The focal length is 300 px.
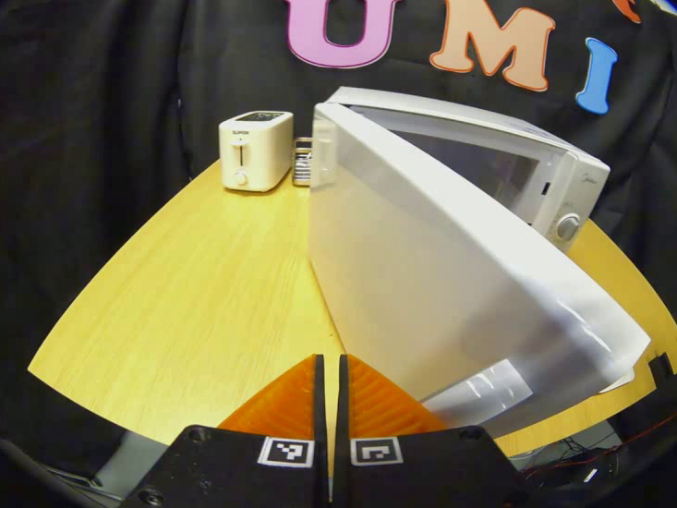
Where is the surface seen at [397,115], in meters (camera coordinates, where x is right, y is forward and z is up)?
(0.071, 0.308, 0.183)

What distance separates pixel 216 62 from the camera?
598 millimetres

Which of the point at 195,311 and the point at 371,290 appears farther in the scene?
the point at 195,311

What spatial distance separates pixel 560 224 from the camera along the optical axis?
0.338 meters

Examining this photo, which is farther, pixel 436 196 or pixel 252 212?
pixel 252 212

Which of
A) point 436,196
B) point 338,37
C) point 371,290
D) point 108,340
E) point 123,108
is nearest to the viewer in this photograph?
point 436,196

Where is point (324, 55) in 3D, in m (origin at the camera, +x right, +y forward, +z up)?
(-0.033, 0.591, 0.567)

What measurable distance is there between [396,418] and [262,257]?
1.226 ft

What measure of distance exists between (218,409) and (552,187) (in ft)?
1.674

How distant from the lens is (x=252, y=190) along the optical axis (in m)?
0.587

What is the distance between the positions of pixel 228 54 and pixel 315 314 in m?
0.778

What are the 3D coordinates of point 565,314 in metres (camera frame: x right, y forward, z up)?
(0.075, 0.075, -0.025)

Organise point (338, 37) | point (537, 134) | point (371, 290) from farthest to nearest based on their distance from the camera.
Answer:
point (338, 37), point (537, 134), point (371, 290)

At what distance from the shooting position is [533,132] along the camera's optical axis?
12.93 inches

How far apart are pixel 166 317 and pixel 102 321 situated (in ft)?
0.316

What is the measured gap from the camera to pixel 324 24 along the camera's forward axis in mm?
525

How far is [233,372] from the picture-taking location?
275 millimetres

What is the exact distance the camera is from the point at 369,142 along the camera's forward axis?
0.606 feet

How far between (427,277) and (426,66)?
0.701 meters

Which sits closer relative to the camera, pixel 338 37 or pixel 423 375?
pixel 423 375

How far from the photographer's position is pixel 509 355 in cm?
9.6

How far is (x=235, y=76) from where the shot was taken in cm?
63.3

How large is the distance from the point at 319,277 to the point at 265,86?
634 mm
